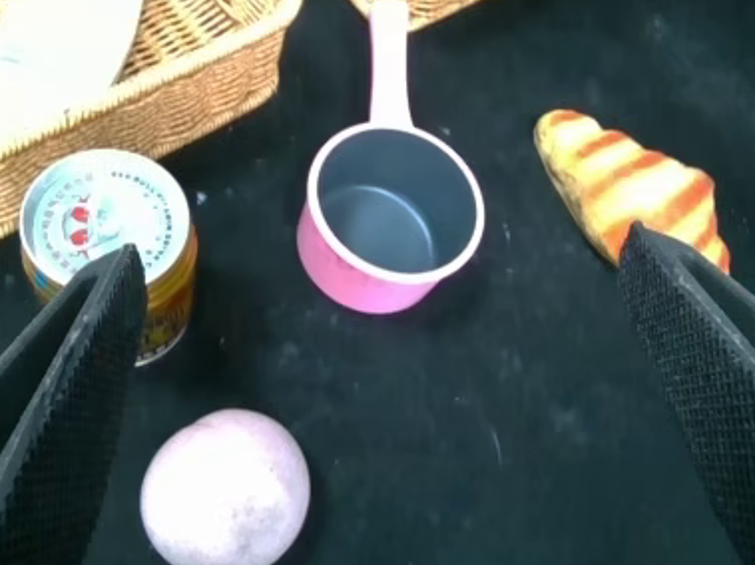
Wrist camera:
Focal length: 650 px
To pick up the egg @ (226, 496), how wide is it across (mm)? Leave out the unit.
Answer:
66
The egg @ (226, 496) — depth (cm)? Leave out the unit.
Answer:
24.6
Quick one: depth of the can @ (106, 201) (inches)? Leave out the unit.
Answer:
9.5
